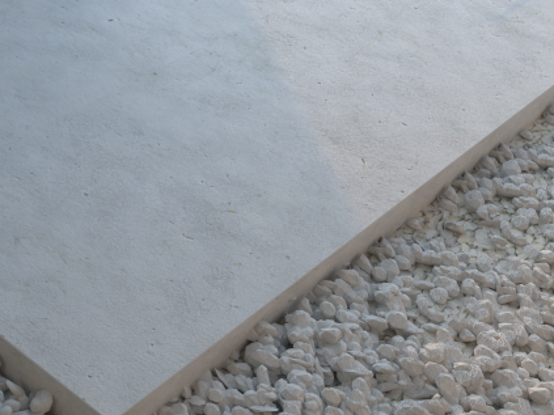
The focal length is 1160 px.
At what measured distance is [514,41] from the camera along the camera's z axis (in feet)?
12.3

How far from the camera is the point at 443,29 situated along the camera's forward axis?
12.2 feet

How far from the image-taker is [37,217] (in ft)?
8.46

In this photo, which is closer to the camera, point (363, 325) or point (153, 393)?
point (153, 393)

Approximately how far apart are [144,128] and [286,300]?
638 millimetres

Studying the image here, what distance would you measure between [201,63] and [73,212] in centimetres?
80

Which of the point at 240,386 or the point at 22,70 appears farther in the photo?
the point at 22,70

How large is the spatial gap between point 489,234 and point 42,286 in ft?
4.11

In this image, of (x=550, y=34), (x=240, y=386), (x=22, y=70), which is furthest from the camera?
(x=550, y=34)

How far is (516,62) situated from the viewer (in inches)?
144

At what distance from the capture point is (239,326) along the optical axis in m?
2.45

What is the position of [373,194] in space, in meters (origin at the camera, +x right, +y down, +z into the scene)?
(0.24, -0.03, 2.94)

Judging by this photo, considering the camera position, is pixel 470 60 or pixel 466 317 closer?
pixel 466 317

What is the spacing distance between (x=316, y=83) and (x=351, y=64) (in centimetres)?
17

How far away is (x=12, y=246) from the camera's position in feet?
8.15

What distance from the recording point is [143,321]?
2.39 meters

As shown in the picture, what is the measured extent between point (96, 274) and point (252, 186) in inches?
21.1

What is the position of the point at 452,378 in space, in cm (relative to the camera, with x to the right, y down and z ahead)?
(37, 37, 255)

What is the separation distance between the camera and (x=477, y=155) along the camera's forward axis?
3.29 m

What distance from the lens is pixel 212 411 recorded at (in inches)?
92.6

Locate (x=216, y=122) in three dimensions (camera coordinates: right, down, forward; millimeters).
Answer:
(-159, -223, 3043)

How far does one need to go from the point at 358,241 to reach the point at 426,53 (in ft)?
3.17

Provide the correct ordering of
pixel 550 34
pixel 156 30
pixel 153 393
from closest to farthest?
pixel 153 393 < pixel 156 30 < pixel 550 34
